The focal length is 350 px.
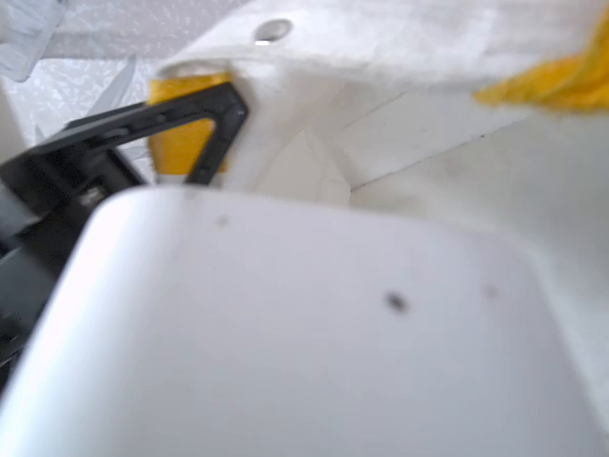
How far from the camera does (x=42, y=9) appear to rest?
366 mm

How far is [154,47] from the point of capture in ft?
1.426

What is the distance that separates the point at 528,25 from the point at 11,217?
0.497 ft

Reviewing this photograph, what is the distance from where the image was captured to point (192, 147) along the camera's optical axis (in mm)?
139

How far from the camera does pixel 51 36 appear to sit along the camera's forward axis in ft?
1.257

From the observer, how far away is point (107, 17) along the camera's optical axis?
0.395m

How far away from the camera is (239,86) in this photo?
0.433 feet

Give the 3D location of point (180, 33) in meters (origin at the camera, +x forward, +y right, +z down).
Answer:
(0.441, -0.169, -0.245)

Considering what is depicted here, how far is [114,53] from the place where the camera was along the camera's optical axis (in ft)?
1.369

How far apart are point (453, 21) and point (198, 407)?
0.354ft

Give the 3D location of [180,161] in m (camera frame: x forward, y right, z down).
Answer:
(0.140, -0.053, -0.027)

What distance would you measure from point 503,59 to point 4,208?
146mm

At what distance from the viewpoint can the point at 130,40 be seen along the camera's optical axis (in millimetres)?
418

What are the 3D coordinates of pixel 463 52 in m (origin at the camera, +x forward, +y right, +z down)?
(0.093, 0.039, -0.041)

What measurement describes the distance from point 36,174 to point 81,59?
39.9cm

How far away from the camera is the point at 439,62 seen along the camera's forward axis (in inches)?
3.76

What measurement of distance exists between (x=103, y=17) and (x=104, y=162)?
15.30 inches
